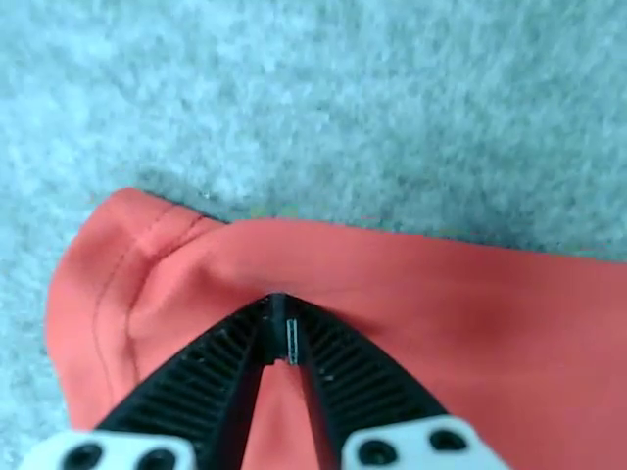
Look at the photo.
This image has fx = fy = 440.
Of the two, the spot at (415, 445) and the spot at (233, 227), the farther is the spot at (233, 227).
The straight-line distance between the spot at (581, 241) and the red shirt at (470, 334) is 3.7 centimetres.
Relative to the camera, the red shirt at (470, 334) sits at a depth of 12.0 centimetres.
The actual distance between the spot at (415, 445) and the spot at (261, 124) is close to 7.2 centimetres.
Taking depth into account, the spot at (233, 227) and the spot at (59, 365) are 6.2 centimetres apart.
Relative to the camera, the spot at (59, 365) sits at a depth of 12.1 centimetres.
